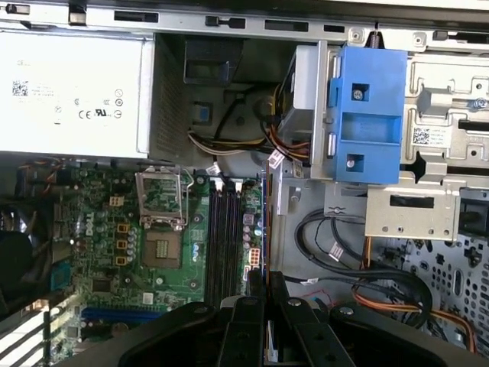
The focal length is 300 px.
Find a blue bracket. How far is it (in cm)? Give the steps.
Position in the image: (365, 102)
Endpoints: (360, 182), (369, 48)
Size in the image = √((369 − 360)² + (182 − 48)²) = 134 px
True size ≈ 8.1 cm
Distance = focal length × true size / size in the image = 300 × 8.1 / 134 = 18.1 cm
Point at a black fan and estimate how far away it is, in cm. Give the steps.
Position in the image: (26, 256)
Endpoints: (25, 201), (25, 305)
Size in the image = 305 − 201 = 104 px
True size ≈ 9.2 cm
Distance = focal length × true size / size in the image = 300 × 9.2 / 104 = 26.5 cm
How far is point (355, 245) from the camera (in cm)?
34.3
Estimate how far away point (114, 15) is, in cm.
18.4
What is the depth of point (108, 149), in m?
0.196
